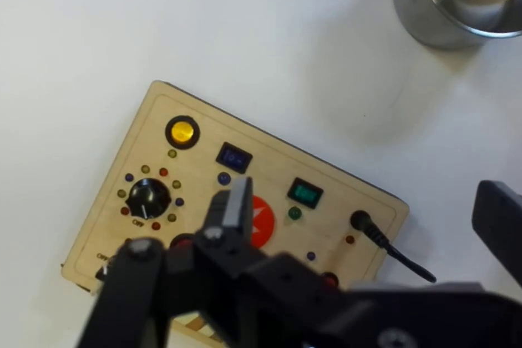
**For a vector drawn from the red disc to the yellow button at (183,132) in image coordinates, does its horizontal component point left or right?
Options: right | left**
left

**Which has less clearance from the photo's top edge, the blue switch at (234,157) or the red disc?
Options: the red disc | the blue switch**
the blue switch

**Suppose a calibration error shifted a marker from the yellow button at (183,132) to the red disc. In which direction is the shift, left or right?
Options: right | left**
right

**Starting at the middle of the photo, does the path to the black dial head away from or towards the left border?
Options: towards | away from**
towards

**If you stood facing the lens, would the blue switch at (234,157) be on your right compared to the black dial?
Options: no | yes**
no

